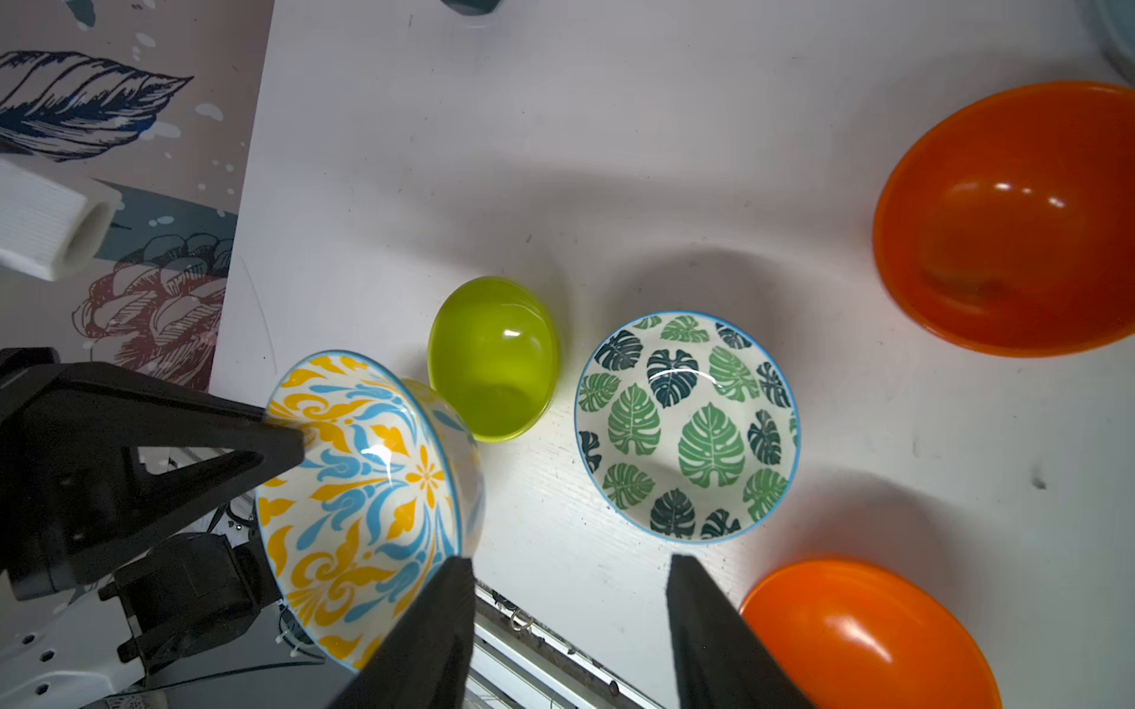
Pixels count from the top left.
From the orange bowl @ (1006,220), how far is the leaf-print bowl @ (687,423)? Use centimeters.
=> 19.6 centimeters.
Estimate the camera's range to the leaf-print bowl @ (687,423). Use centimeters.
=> 25.7 centimeters.
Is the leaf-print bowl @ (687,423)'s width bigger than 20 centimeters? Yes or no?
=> No.
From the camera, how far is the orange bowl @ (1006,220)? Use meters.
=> 0.211 meters.
